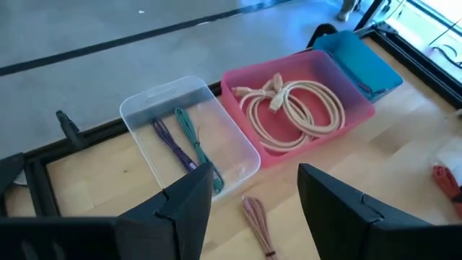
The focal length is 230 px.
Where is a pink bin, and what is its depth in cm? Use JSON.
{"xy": [310, 65], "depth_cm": 53.4}
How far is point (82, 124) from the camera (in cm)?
130.6
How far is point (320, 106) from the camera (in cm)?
51.8
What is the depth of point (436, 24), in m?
2.568
